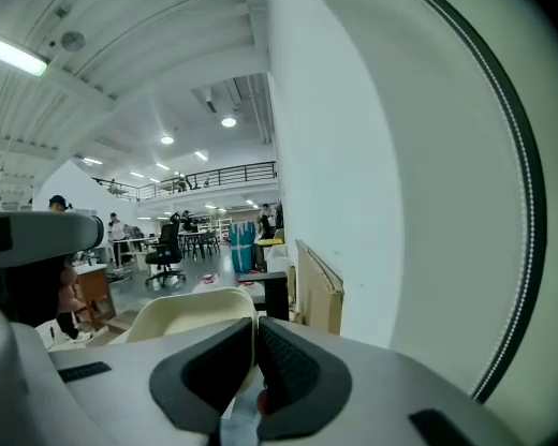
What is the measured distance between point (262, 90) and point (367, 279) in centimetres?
580.6

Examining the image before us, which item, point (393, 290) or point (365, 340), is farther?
point (365, 340)

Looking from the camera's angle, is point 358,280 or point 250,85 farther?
point 250,85

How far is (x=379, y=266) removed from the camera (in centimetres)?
10.9

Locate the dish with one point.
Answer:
(184, 317)

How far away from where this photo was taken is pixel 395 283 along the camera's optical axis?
0.288ft

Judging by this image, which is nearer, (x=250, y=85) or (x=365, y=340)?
(x=365, y=340)

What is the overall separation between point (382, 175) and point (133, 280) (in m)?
3.663

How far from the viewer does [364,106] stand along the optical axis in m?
0.100

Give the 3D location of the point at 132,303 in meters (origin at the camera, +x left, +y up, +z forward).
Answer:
(1.927, -1.069, 1.477)

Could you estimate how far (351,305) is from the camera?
0.517ft

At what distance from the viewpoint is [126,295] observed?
1659 mm

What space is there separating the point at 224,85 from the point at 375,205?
5933 millimetres

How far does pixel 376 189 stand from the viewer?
108mm

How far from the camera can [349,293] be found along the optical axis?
0.543ft

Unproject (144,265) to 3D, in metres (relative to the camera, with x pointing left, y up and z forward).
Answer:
(2.811, -0.868, 2.636)

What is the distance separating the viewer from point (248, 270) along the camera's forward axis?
2.673 m

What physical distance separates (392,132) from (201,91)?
5808 millimetres
